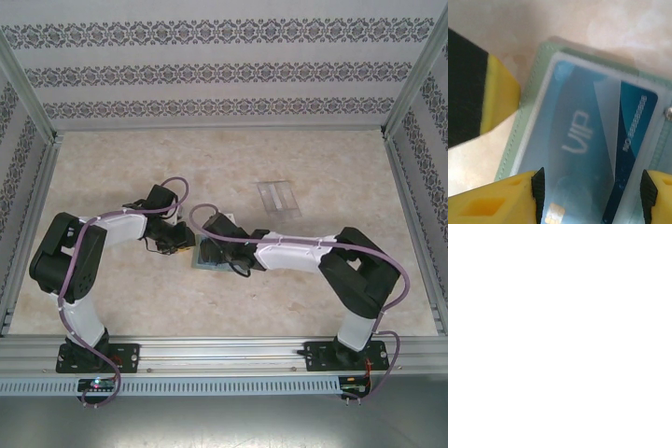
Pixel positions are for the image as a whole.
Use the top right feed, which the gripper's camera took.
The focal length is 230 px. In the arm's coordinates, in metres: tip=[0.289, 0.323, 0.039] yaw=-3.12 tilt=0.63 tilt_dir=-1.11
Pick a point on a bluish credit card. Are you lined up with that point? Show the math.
Bluish credit card: pixel (580, 140)
Spot straight below the gripper: (607, 168)
Error right in the picture ≈ -0.016 m
Error up in the picture ≈ 0.015 m
Picture right, in the arm's axes = (cos(yaw), sin(yaw)) = (cos(-3.12), sin(-3.12)) = (-1.000, -0.022)
Picture up, in the arm's axes = (-sin(yaw), cos(yaw)) = (0.022, -1.000)
Move = error right × picture right + error up × picture up = -0.016 × (-1.000, -0.022) + 0.015 × (0.022, -1.000) = (0.016, -0.015) m
New position = tip + move = (0.289, 0.323) + (0.016, -0.015) = (0.305, 0.308) m
Distance to move = √(0.016² + (-0.015)²) = 0.022 m
Lined up (within 0.02 m)? 0.022 ≥ 0.02, so no
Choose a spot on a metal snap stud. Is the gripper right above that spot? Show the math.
Metal snap stud: pixel (670, 113)
Spot straight below the gripper: (607, 168)
Error right in the picture ≈ 0.033 m
Error up in the picture ≈ 0.029 m
Picture right, in the arm's axes = (cos(yaw), sin(yaw)) = (cos(-3.12), sin(-3.12)) = (-1.000, -0.022)
Picture up, in the arm's axes = (-sin(yaw), cos(yaw)) = (0.022, -1.000)
Move = error right × picture right + error up × picture up = 0.033 × (-1.000, -0.022) + 0.029 × (0.022, -1.000) = (-0.032, -0.030) m
New position = tip + move = (0.289, 0.323) + (-0.032, -0.030) = (0.257, 0.293) m
Distance to move = √((-0.032)² + (-0.030)²) = 0.044 m
Lined up (within 0.02 m)? 0.044 ≥ 0.02, so no
